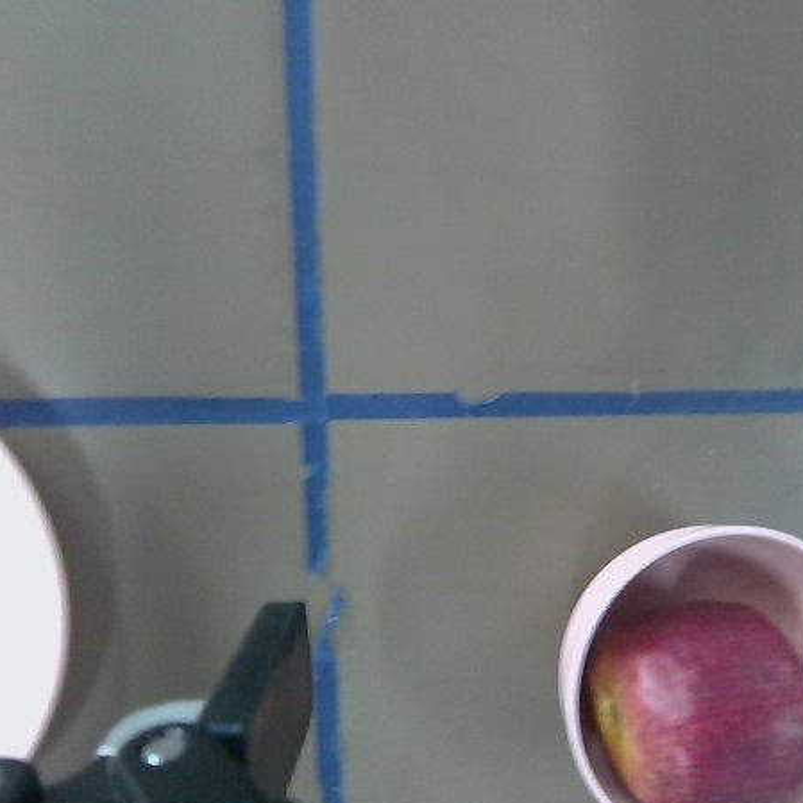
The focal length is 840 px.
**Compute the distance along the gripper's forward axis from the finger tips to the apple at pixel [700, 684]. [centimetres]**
Something like 10.9 centimetres.

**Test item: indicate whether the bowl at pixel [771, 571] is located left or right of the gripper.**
Right.

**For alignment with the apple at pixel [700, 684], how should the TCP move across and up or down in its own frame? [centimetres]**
You'd move 5.4 centimetres right and 7.1 centimetres down.

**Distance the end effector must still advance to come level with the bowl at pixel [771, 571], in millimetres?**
155 millimetres more.

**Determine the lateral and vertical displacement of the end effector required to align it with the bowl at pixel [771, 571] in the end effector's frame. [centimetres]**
Move 8.9 centimetres right and 4.9 centimetres down.

